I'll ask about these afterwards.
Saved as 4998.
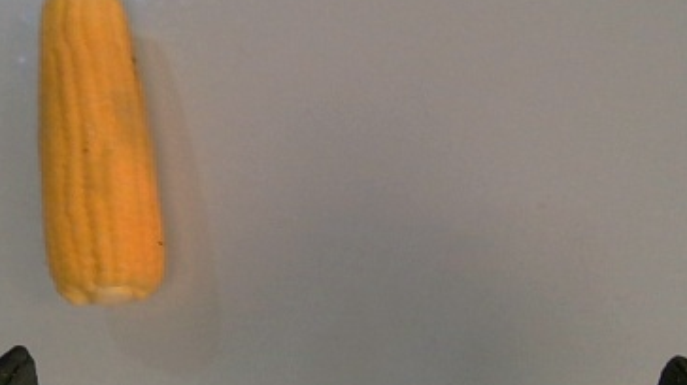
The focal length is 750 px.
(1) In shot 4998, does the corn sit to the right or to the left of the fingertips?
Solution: left
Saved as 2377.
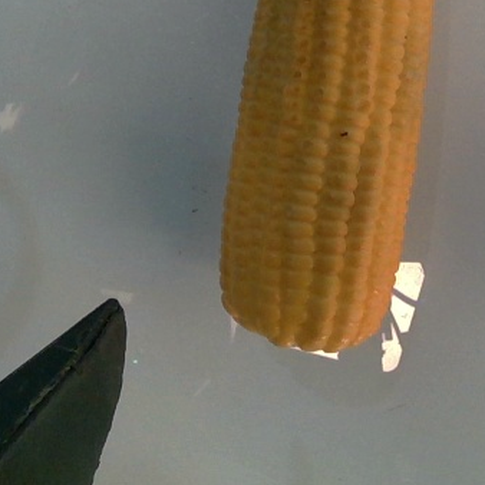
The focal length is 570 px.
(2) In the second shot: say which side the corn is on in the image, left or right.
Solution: right
